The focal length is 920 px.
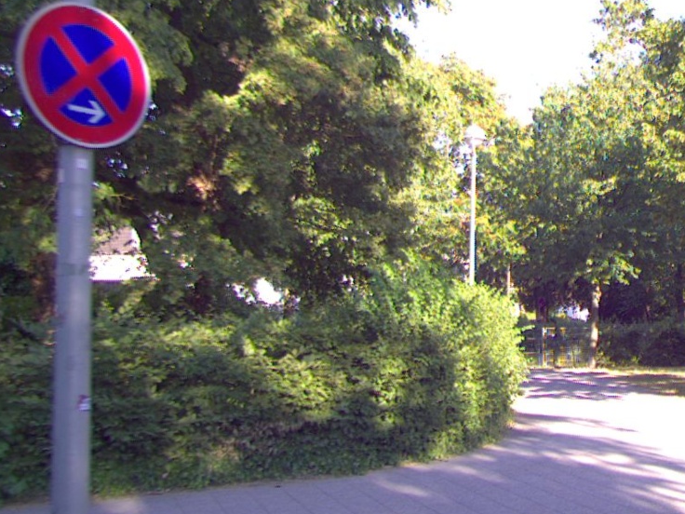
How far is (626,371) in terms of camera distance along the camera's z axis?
75.5 feet

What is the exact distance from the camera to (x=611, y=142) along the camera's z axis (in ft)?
77.4

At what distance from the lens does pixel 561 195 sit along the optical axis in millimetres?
23469

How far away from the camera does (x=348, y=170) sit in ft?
41.0

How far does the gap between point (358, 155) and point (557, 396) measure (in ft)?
22.1

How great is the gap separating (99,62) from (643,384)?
54.7 ft

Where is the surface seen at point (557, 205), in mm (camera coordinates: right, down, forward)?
(6217, -1480, 26356)

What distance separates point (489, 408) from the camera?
11559 millimetres

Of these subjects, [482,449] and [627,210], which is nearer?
[482,449]

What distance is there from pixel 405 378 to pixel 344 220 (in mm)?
2800

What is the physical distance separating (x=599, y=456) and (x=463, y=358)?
200cm

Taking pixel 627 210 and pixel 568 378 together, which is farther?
pixel 627 210

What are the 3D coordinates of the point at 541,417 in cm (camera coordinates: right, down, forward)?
(285, 224, 1307)

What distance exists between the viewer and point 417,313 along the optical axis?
10.3m

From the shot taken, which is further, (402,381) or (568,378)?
(568,378)

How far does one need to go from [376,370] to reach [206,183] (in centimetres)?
349

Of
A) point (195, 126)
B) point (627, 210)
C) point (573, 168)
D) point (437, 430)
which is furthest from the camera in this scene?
point (573, 168)

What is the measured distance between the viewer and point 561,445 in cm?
1032

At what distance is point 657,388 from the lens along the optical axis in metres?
17.6

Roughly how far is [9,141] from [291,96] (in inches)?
120

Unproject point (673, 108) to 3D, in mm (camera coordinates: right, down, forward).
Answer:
(4963, -2196, 13427)

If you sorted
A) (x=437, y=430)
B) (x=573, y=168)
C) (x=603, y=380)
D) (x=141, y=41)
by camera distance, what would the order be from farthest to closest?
(x=573, y=168) > (x=603, y=380) > (x=437, y=430) > (x=141, y=41)

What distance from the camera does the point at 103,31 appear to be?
4424mm
